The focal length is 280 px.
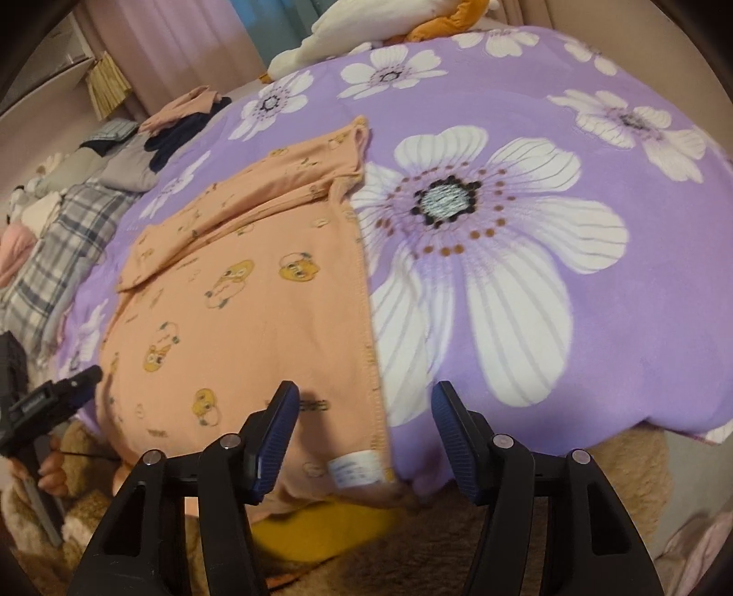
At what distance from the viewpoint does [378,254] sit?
0.155 m

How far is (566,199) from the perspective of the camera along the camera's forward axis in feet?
0.448

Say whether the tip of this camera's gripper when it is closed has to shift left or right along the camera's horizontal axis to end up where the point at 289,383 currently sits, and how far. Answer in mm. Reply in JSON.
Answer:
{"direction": "left", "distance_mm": 32}

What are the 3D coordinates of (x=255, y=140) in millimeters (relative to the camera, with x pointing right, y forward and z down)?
(-216, 449, -344)

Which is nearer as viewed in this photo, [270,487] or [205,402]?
[270,487]

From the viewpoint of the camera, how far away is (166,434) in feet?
0.480

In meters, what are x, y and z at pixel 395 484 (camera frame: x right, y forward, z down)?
(0.012, 0.103, 0.071)

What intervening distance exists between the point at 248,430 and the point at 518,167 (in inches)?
8.77

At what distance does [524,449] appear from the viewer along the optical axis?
66 millimetres

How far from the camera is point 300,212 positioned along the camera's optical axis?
0.206m

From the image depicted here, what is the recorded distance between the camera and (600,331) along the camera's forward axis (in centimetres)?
9.5

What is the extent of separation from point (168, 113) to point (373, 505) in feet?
3.415

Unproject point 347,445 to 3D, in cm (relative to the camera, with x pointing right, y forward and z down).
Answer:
(-0.8, 11.2, 5.6)

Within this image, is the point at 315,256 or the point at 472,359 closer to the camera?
the point at 472,359

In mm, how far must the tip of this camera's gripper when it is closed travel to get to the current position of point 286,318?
60

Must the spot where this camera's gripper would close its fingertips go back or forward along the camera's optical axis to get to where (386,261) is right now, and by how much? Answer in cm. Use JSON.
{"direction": "forward", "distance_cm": 2.2}

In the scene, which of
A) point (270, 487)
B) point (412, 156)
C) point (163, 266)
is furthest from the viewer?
point (163, 266)

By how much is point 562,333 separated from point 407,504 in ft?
0.333

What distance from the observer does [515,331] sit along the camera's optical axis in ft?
0.364

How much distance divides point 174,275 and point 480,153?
0.303m

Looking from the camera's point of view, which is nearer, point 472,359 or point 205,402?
point 472,359

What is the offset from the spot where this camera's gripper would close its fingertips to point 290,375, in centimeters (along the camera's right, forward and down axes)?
(-3.8, 0.4, -0.7)

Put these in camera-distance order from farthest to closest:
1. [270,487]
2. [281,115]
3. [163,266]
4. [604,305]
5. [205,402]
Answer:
[281,115]
[163,266]
[205,402]
[604,305]
[270,487]

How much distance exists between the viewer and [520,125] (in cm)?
19.9

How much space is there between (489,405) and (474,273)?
2.52 inches

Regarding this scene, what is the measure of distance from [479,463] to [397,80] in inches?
24.11

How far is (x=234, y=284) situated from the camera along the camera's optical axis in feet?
0.613
